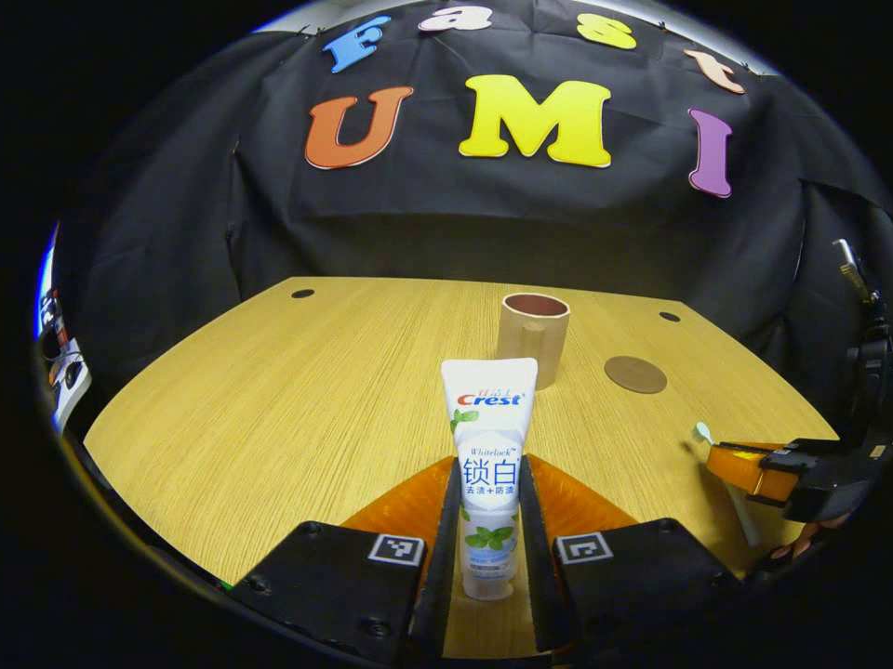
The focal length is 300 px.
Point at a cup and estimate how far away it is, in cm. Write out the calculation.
Location: (521, 342)
Opposite edges: (498, 333), (562, 346)
Size in pixels = sqrt((562 - 498)^2 + (346 - 333)^2) = 65 px
Actual size: about 7.1 cm
Depth = focal length * actual size / size in pixels = 300 * 7.1 / 65 = 32.8 cm
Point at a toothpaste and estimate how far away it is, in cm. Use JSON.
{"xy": [488, 384], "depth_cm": 13.8}
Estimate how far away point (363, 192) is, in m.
0.567
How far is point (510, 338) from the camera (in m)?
0.319
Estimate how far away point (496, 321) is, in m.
0.506
